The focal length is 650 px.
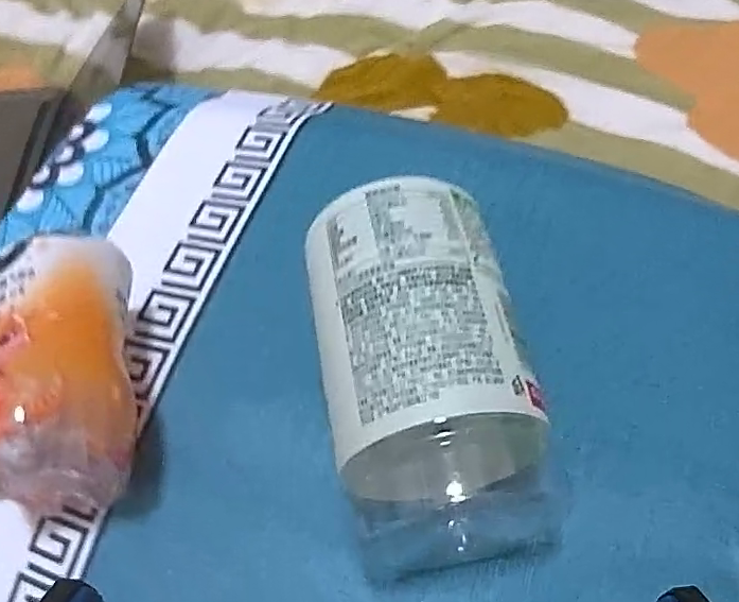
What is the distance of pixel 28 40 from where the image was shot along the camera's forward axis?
2.491ft

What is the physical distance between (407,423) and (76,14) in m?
0.855

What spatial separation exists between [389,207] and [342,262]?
0.022 meters

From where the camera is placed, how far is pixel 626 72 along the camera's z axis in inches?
24.64

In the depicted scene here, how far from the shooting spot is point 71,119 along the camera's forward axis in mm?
688

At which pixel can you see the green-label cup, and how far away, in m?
(428, 368), 0.165 m

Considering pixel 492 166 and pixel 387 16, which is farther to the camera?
pixel 387 16

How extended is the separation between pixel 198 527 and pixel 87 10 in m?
0.812

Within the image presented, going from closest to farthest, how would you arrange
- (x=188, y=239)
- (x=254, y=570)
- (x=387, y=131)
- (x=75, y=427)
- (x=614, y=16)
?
(x=75, y=427) < (x=254, y=570) < (x=188, y=239) < (x=387, y=131) < (x=614, y=16)

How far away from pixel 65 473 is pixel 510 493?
14.2 cm

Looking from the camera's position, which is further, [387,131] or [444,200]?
[387,131]

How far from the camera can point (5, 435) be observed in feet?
0.552

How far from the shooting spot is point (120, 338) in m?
0.212

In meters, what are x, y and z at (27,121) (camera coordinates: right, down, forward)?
(-0.398, -0.224, 0.677)

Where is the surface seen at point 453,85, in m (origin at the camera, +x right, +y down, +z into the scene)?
(0.081, -0.216, 0.625)

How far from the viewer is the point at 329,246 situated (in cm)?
20.0

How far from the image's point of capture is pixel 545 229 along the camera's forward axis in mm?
269

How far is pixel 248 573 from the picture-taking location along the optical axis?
196mm
